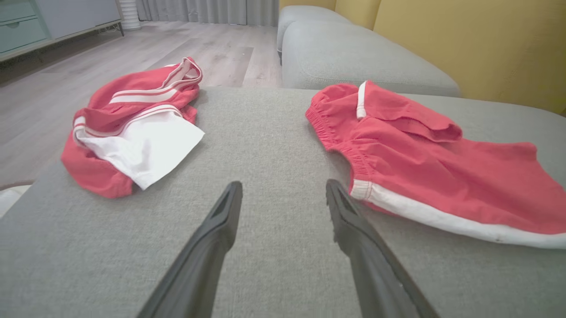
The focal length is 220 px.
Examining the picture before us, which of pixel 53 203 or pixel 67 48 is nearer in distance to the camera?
pixel 53 203

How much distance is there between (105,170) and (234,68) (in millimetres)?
1699

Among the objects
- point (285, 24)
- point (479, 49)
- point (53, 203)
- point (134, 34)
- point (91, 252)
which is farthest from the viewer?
point (134, 34)

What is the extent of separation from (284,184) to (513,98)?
841 millimetres

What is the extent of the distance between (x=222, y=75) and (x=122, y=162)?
153.2 cm

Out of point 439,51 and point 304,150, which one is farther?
point 439,51

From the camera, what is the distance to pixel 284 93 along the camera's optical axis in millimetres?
431

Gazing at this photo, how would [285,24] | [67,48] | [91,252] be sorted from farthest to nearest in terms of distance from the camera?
1. [67,48]
2. [285,24]
3. [91,252]

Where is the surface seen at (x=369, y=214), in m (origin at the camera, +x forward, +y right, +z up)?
(0.220, 0.088, -0.047)

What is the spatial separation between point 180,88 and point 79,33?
240.8cm

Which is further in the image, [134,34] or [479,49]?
[134,34]

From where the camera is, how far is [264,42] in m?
2.464

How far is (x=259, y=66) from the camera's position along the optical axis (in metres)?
1.773

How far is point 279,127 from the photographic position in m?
0.324

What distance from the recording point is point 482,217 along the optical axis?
203 millimetres

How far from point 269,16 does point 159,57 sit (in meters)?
2.179

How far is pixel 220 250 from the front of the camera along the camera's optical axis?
79 mm

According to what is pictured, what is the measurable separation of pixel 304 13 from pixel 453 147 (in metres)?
1.943

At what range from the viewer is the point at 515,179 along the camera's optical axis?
260mm

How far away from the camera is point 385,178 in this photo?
20.5cm

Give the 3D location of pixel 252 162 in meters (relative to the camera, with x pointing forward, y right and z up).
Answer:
(0.265, -0.038, 0.008)

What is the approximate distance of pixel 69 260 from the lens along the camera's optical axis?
177 mm

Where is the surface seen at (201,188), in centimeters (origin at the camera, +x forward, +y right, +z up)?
(23.4, -8.8, -2.2)
